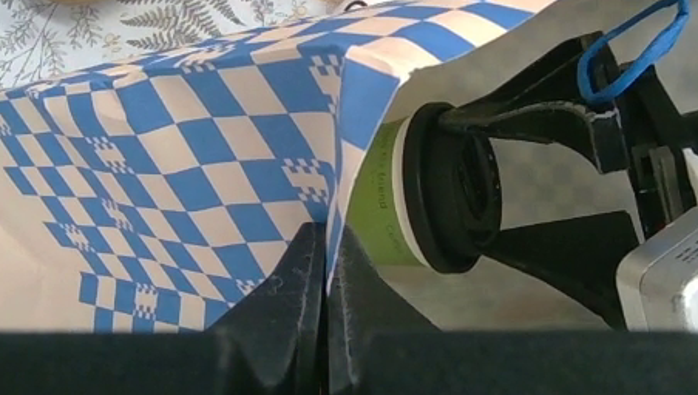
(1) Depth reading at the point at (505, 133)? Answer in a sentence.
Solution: The estimated depth of the point at (505, 133) from the camera is 290 mm.
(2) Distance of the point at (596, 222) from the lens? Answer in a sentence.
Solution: From where the picture was taken, the point at (596, 222) is about 326 mm away.
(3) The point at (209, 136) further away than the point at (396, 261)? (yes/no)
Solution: No
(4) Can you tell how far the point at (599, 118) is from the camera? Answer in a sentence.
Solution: The point at (599, 118) lies at roughly 223 mm from the camera.
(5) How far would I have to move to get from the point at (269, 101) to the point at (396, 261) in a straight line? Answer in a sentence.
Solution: A string stretched from the point at (269, 101) to the point at (396, 261) would measure 206 mm.
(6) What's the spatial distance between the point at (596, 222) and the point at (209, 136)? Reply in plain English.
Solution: Straight-line distance, the point at (596, 222) to the point at (209, 136): 223 mm.
